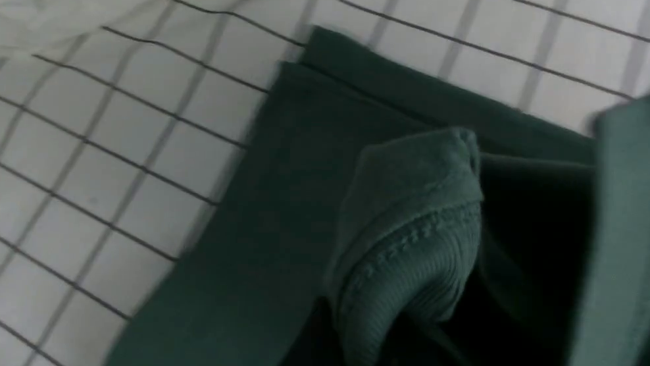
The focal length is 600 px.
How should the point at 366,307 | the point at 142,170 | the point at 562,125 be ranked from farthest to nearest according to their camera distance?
the point at 142,170 → the point at 562,125 → the point at 366,307

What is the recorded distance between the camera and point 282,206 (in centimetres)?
33.4

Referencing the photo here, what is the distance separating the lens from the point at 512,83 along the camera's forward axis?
0.333 metres

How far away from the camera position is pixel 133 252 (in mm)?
350

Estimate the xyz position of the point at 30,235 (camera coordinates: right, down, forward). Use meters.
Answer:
(-0.181, 0.032, 0.372)

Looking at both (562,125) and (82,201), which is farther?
(82,201)

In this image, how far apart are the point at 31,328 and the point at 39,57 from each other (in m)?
0.200

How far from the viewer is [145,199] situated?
0.363 m

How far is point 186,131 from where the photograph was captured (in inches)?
14.81

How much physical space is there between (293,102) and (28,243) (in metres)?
0.184

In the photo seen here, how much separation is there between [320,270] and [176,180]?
112 millimetres

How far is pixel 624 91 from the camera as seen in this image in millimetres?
316

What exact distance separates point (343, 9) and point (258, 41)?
59 mm

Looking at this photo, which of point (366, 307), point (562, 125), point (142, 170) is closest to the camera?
point (366, 307)

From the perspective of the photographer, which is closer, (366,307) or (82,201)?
(366,307)

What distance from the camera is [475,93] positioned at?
333 millimetres

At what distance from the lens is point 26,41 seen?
0.446m

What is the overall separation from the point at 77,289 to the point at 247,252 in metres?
0.105

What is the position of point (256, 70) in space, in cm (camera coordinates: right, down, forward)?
(-4.4, -7.2, 38.2)

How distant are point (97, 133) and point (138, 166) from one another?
0.145 feet

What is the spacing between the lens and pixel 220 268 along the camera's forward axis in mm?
327

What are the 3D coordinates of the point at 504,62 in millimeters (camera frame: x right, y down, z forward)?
(102, -68, 339)
